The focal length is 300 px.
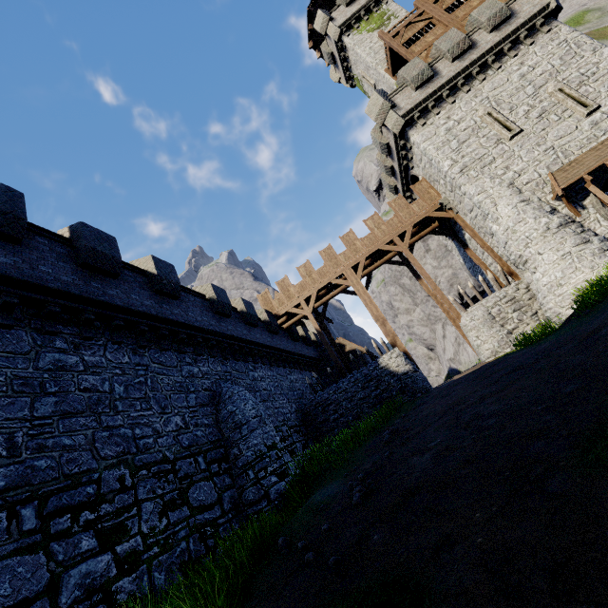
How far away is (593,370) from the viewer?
5695 mm

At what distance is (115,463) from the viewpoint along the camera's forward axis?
7.96 m

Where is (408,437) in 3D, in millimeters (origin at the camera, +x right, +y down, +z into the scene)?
(2983, 3828, 8719)

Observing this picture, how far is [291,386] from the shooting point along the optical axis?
20.9 metres

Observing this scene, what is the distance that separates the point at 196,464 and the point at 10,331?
21.4 ft

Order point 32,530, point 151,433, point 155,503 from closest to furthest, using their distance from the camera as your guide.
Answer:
point 32,530, point 155,503, point 151,433

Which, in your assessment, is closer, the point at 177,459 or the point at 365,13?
the point at 177,459

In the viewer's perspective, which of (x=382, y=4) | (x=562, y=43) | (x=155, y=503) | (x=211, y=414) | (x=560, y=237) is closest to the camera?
(x=155, y=503)

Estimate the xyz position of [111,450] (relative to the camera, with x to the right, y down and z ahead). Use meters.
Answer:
(-5.10, 3.89, 8.06)

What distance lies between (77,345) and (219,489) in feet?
21.5

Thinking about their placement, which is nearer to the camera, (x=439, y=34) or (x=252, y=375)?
(x=252, y=375)

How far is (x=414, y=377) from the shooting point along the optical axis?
17734mm

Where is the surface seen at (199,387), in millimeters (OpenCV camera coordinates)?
(-4349, 3444, 12594)

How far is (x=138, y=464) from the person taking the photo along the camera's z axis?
848 centimetres

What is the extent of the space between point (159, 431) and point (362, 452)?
22.1 feet

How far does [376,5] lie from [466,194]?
2294cm

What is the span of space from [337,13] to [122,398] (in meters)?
36.3

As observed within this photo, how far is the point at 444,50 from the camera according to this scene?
18.7m

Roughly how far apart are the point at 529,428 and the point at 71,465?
9.52m

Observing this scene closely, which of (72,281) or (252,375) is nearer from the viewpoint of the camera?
(72,281)

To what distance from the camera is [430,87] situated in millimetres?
18891

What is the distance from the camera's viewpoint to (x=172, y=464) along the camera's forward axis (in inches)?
370

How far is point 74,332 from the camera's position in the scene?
9141mm
